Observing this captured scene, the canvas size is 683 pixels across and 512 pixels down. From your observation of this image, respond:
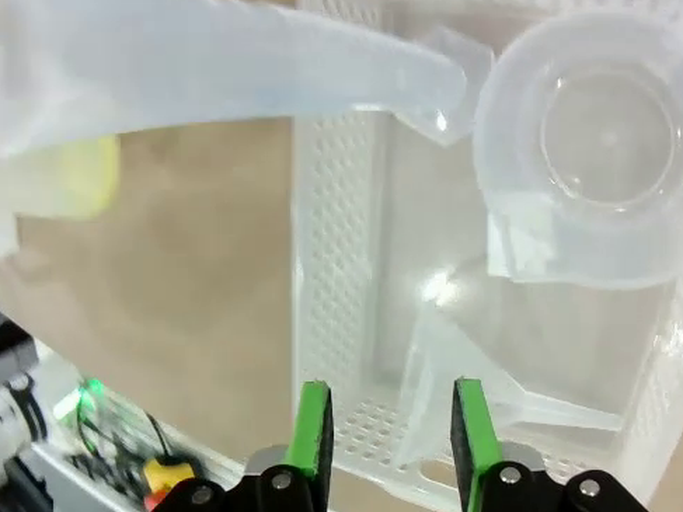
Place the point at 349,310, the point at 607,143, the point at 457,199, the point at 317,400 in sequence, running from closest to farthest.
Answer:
the point at 317,400 → the point at 607,143 → the point at 457,199 → the point at 349,310

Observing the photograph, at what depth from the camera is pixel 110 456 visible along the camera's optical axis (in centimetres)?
83.4

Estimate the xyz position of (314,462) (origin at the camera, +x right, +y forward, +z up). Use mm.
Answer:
(-6, 110, -47)

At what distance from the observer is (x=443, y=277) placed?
0.315m

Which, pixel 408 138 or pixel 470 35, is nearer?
pixel 470 35

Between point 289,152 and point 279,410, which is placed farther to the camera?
point 279,410

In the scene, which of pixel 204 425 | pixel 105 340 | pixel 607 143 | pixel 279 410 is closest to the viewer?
pixel 607 143

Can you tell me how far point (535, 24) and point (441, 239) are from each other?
0.459ft

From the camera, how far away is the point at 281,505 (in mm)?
92

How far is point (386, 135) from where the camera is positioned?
30.5 cm

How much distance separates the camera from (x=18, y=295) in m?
0.617

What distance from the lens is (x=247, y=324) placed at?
0.408 metres

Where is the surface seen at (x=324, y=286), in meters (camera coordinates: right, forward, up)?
(-0.010, 0.292, -0.018)

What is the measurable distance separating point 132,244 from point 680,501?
0.501 metres

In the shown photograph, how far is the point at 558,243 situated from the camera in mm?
274

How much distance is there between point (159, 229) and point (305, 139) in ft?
0.757

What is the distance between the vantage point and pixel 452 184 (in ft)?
0.969

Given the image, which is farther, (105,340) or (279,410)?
(105,340)

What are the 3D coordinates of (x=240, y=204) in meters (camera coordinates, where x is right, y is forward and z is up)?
(-0.075, 0.376, 0.039)

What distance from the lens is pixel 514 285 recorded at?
0.965ft

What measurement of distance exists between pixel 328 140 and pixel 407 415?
0.196 metres

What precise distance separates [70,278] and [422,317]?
41.4cm

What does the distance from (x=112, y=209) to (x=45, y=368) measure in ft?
1.747
